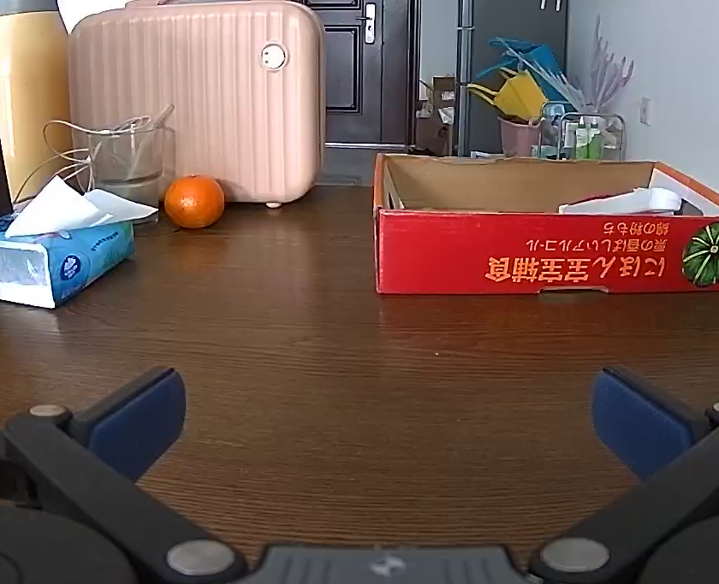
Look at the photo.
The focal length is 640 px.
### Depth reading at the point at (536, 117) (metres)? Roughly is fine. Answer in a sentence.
The z-distance from the camera to the point at (536, 117) is 2.60m.

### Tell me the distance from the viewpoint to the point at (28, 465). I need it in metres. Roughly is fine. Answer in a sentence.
From the viewpoint of this photo, the point at (28, 465) is 0.08m away.

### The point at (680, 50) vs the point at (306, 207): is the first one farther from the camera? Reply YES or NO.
YES.

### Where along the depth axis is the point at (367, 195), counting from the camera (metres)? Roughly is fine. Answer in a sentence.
The point at (367, 195) sits 0.78m from the camera.

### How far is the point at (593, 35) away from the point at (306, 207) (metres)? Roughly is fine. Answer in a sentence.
The Euclidean distance from the point at (593, 35) to the point at (306, 207) measures 2.29m.

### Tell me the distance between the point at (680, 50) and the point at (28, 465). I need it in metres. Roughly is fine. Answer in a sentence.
Measured in 3D, the distance from the point at (680, 50) to the point at (28, 465) is 1.97m.

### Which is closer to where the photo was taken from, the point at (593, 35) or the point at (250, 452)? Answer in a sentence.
In this photo, of the point at (593, 35) and the point at (250, 452), the one closer to the camera is the point at (250, 452).

